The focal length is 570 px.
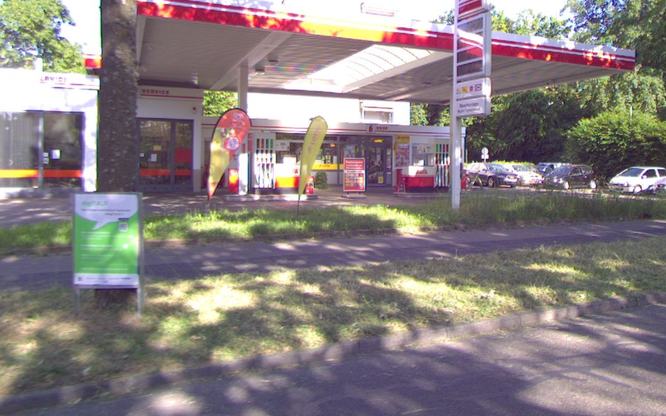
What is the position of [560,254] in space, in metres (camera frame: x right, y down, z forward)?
(3.86, 0.77, 9.44)

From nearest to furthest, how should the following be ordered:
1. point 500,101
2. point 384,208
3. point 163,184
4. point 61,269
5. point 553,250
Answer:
point 61,269 → point 553,250 → point 384,208 → point 163,184 → point 500,101

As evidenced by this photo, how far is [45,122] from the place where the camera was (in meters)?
26.8

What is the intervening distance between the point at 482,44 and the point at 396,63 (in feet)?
27.2

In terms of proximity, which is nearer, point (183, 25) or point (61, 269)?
point (61, 269)

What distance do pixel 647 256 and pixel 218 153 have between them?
9.19 m

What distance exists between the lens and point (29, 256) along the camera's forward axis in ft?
32.1

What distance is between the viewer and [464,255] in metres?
9.30

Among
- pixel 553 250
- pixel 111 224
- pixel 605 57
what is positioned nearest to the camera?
pixel 111 224

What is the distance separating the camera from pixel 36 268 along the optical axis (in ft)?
28.6

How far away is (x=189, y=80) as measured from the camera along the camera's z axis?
85.9 ft

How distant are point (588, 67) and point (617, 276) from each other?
1564 cm

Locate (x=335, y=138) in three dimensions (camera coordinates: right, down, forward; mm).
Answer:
(127, -3372, 28599)

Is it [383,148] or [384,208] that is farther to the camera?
[383,148]

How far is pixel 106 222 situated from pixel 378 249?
5547 millimetres

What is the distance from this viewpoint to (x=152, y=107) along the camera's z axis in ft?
81.0

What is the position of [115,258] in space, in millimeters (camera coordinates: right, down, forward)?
(-2055, 454, 5727)

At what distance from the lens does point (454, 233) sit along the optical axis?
12.3 metres

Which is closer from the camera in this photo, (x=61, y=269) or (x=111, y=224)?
(x=111, y=224)

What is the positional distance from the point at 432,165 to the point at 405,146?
6798 millimetres

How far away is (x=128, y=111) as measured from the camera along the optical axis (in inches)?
228

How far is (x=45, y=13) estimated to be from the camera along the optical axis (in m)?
44.8

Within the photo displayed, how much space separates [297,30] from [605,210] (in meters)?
10.2
